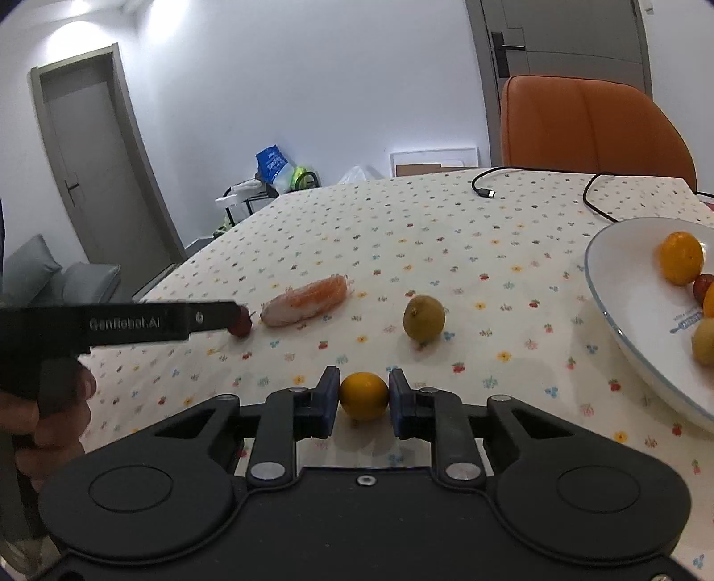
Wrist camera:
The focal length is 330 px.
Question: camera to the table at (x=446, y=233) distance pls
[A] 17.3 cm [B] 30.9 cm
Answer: [B]

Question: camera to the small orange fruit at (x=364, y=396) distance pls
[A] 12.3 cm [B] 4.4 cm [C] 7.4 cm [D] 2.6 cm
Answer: [A]

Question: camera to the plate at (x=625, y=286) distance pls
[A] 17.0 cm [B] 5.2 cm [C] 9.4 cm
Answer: [A]

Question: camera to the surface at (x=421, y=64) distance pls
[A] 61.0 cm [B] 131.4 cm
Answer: [B]

